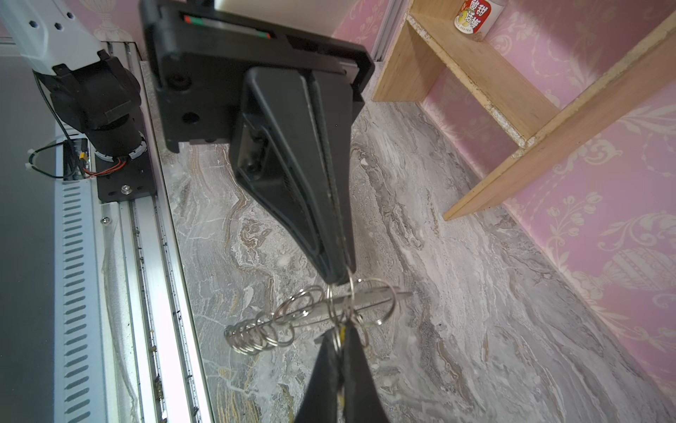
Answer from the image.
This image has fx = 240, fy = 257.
[request] What's the distance from my viewpoint to the yellow key at (342, 331) in centimeters?
[reply] The estimated depth of the yellow key at (342, 331) from the camera is 8.7 cm.
[request] Estimate how far from the lens the spot at pixel (332, 238) is. I need it in centimeters.
[reply] Looking through the camera, the spot at pixel (332, 238) is about 9.3 cm away.
[request] What's the straight distance from the yellow key at (342, 331) over to the spot at pixel (178, 102) in centimeters?
[reply] A straight line from the yellow key at (342, 331) to the spot at pixel (178, 102) would be 10.0 cm long.
[request] Tell me if the spot at pixel (585, 180) is beyond 100 cm from the camera. Reply YES or NO.
[reply] NO
[request] how far is the spot at pixel (595, 145) from the spot at pixel (585, 180) in real life
I need it in centimeters.
[reply] Measured in 3D, the distance from the spot at pixel (585, 180) to the spot at pixel (595, 145) is 6.8 cm.
